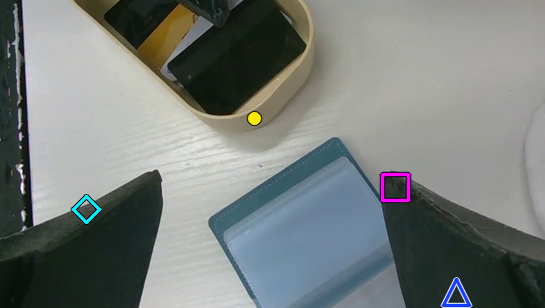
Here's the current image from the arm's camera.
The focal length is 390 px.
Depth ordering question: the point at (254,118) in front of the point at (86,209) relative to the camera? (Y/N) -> N
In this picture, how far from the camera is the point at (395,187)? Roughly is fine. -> 132 mm
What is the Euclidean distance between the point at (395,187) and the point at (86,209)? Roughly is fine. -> 95 mm
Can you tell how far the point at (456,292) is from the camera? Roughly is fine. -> 89 mm
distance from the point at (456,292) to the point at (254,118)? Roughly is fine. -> 183 mm
